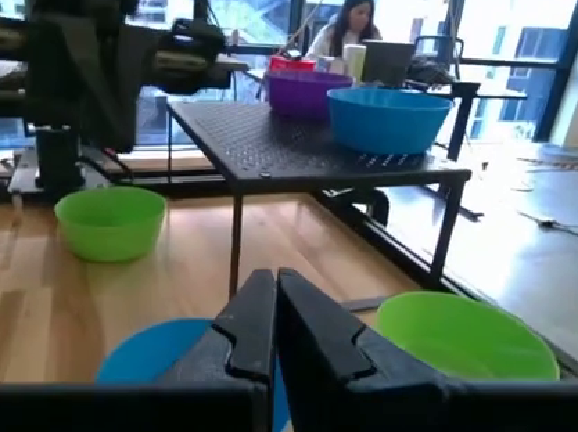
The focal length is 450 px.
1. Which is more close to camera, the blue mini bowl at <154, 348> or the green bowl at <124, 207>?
the blue mini bowl
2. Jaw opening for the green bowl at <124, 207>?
4.1 inches
